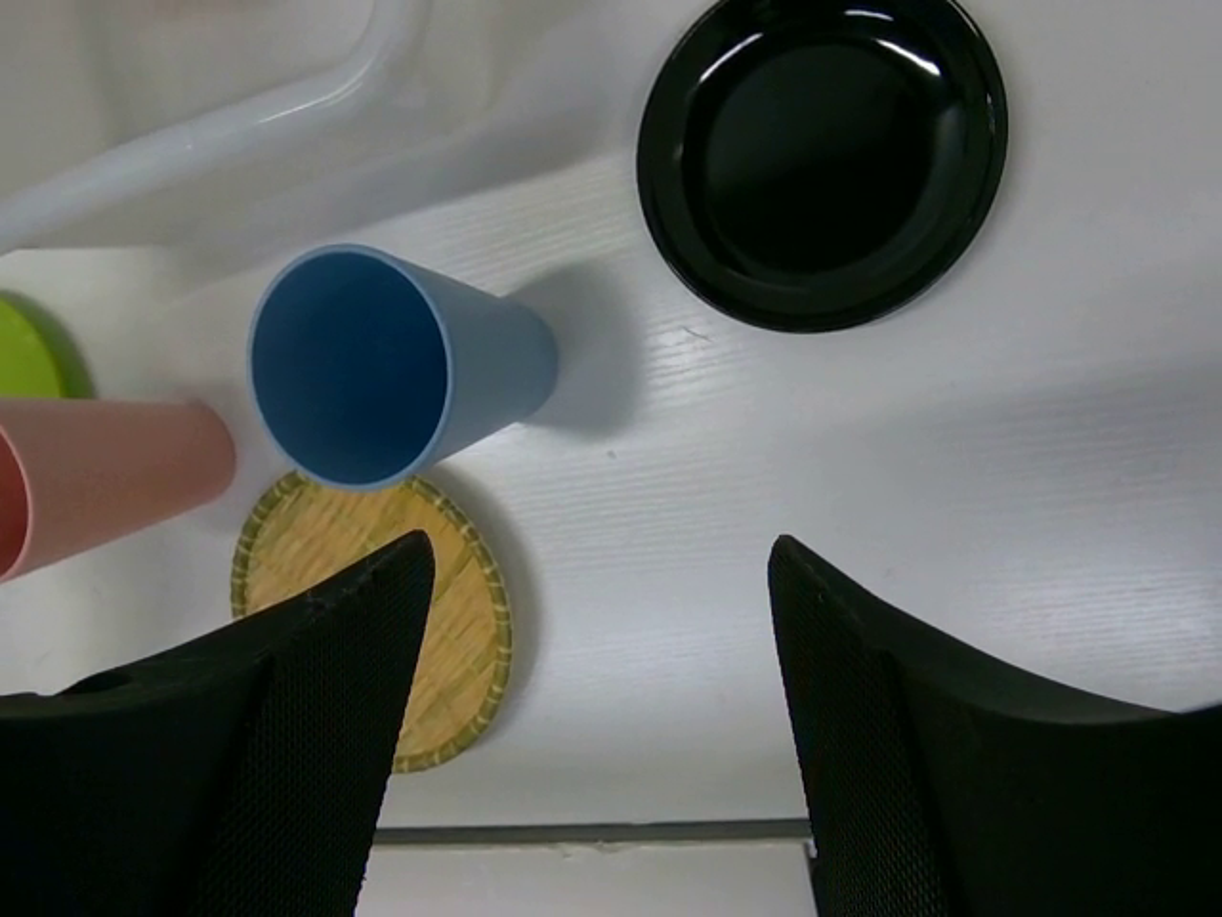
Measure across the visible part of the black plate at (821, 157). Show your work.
Real span ≈ 15.0 cm
Edges: (638, 166), (1003, 166)
Apparent span = 1003 − 638 = 365 px
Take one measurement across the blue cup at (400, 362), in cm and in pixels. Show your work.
Real span ≈ 8.3 cm
Edges: (352, 488), (434, 274)
Apparent span = √((434 − 352)² + (488 − 274)²) = 229 px
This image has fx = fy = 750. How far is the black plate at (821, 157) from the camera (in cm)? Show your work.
Depth = focal length × real span ÷ apparent span = 750 × 15.0 ÷ 365 = 30.8 cm
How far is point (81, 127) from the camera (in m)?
0.440
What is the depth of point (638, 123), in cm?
34.9
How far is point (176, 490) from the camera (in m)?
0.404
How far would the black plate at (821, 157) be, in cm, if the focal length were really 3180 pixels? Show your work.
Depth = focal length × real span ÷ apparent span = 3180 × 15.0 ÷ 365 = 130.7 cm
